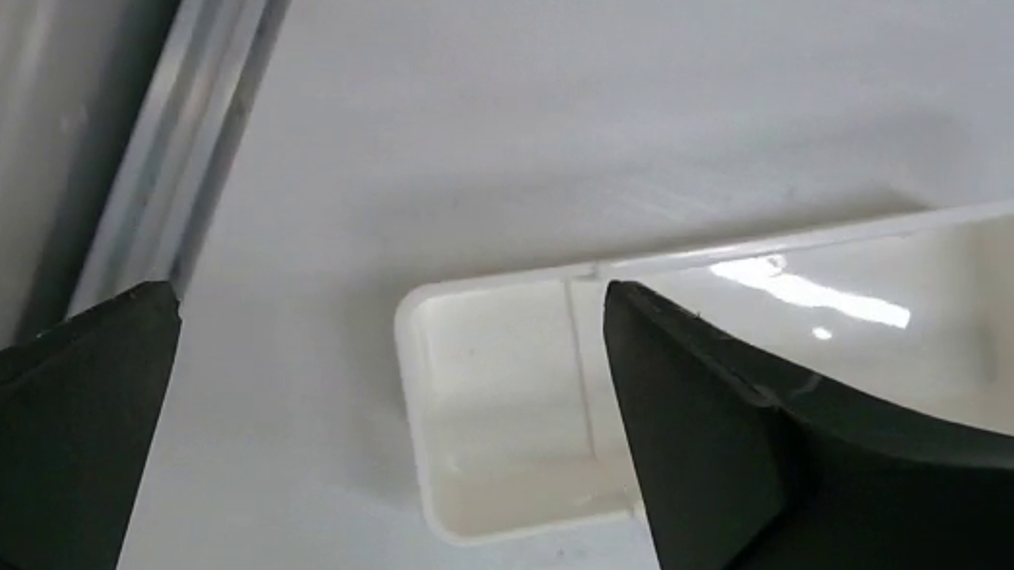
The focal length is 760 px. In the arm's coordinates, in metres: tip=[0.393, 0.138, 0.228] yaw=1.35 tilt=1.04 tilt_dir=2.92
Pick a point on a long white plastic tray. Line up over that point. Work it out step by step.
Long white plastic tray: at (906, 307)
Where the gripper would land: (407, 315)
Error right in the picture ≈ 0.232 m
Error up in the picture ≈ 0.001 m
Picture right, in the arm's axes = (cos(yaw), sin(yaw)) = (cos(1.35), sin(1.35)) = (0.219, 0.976)
Picture up, in the arm's axes = (-sin(yaw), cos(yaw)) = (-0.976, 0.219)
Move = error right × picture right + error up × picture up = 0.232 × (0.219, 0.976) + 0.001 × (-0.976, 0.219) = (0.050, 0.227) m
Target = tip + move = (0.393, 0.138) + (0.050, 0.227) = (0.443, 0.365) m
Distance to move = √(0.050² + 0.227²) = 0.232 m
Already lined up (within 0.02 m)? 0.232 ≥ 0.02, so no
